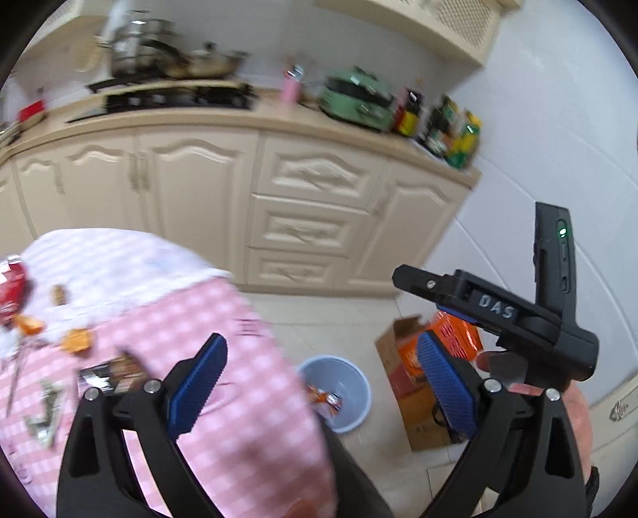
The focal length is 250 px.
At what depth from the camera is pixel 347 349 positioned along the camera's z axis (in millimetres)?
1073

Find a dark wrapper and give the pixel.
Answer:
(116, 373)

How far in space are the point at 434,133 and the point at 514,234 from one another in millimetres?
519

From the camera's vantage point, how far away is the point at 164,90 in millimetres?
529

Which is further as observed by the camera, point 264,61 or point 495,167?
point 264,61

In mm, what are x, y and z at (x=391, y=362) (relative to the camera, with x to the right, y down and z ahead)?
(301, 407, 961)

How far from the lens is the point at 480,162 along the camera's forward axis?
0.79 metres

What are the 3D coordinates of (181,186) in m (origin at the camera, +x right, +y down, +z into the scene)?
(-0.451, -0.259, 0.671)

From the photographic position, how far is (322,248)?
0.97 m

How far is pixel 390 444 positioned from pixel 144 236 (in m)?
1.06

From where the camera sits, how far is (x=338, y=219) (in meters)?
0.88

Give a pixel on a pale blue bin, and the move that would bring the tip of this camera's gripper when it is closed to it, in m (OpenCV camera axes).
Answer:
[339, 393], offset (0.069, 0.435, 0.694)

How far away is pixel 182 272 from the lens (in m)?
0.26

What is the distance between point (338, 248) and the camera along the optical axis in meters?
0.99

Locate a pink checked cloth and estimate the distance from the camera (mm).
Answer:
(247, 418), 172 mm

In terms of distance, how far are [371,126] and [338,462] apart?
0.94 meters

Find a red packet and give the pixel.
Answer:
[12,291]

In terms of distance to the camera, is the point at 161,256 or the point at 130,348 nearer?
the point at 130,348

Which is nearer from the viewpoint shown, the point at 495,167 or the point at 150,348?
the point at 150,348

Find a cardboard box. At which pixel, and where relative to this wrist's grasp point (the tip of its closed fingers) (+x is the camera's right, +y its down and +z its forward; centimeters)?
[423,403], offset (39.3, 49.1, 64.9)

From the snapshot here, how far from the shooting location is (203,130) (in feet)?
1.84

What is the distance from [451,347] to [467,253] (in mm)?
386
